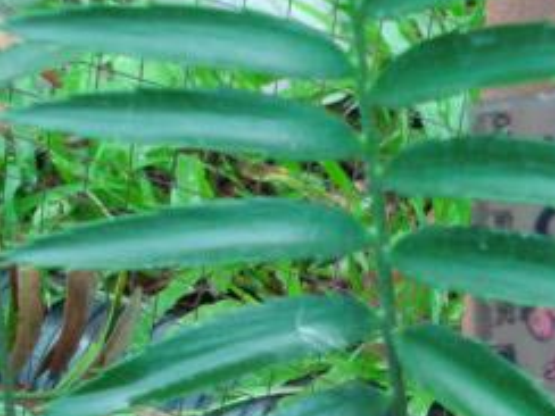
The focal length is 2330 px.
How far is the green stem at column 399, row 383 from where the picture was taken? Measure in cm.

Its depth is about 69.3 centimetres.

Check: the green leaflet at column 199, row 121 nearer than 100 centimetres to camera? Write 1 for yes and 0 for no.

1

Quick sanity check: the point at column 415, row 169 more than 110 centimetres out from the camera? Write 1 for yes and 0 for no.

0

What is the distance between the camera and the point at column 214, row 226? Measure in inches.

25.9 inches.

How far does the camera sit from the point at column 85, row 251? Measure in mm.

Approximately 644 millimetres.

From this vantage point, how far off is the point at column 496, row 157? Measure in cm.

I'd estimate 63.4 centimetres.

